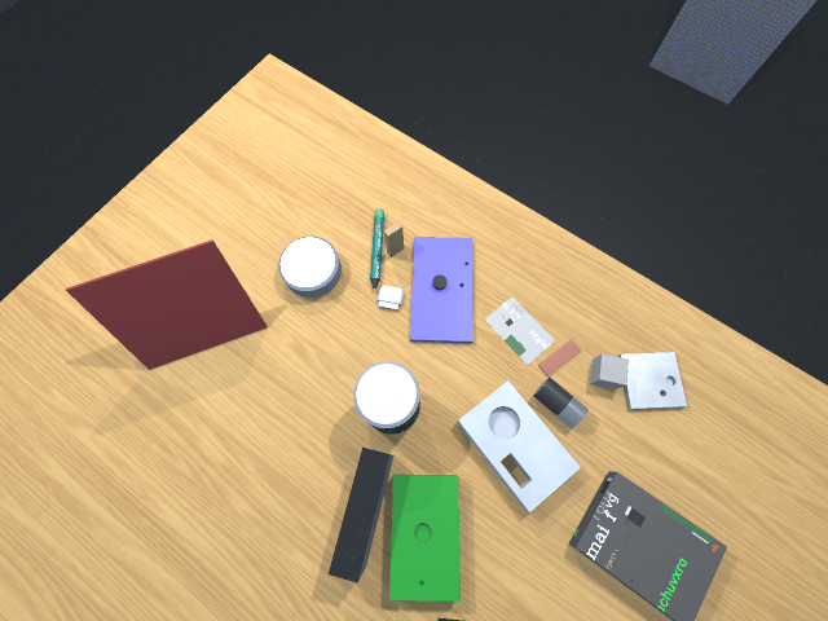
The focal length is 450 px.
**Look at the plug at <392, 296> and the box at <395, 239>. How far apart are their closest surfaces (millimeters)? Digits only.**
49

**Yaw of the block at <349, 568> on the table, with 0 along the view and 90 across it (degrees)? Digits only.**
17

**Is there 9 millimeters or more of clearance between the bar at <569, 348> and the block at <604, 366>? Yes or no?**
Yes

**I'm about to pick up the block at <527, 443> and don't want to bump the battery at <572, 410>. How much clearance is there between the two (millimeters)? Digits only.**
15

